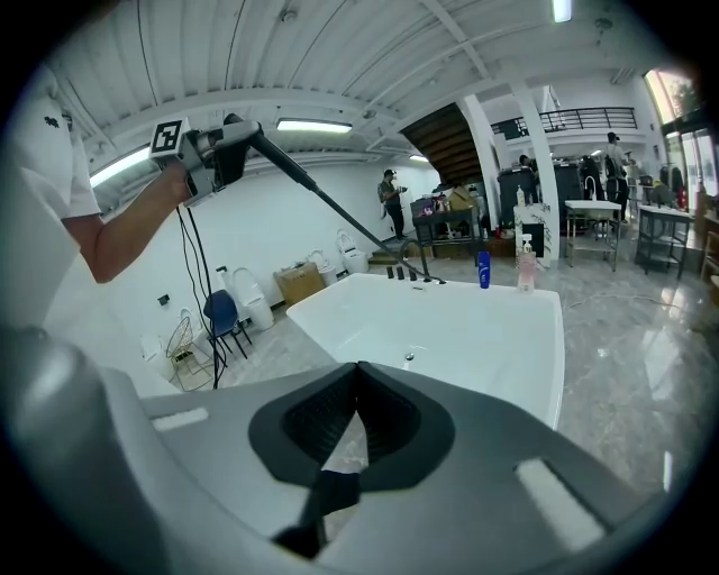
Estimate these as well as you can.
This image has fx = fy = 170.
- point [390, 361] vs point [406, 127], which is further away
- Point [406, 127] is further away.
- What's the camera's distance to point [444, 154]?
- The depth is 3.17 m.
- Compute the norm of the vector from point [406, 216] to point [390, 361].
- Straight line: 4.56 m.
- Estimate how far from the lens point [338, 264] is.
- About 3.80 m.
